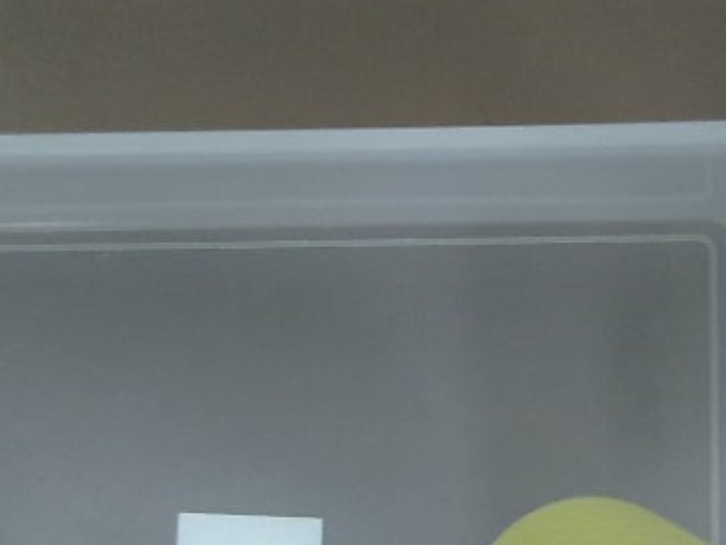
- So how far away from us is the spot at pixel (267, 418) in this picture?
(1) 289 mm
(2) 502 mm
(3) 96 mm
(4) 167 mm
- 1
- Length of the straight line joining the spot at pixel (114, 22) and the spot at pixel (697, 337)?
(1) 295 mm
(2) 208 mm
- 2
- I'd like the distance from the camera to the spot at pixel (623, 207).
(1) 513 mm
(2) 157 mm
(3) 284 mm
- 3
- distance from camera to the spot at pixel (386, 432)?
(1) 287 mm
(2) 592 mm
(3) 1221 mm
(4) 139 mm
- 1
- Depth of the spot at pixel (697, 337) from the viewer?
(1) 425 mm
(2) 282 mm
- 2
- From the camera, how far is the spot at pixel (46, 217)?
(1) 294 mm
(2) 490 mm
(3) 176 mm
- 1
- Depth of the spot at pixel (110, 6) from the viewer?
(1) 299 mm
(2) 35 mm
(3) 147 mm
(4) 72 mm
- 1
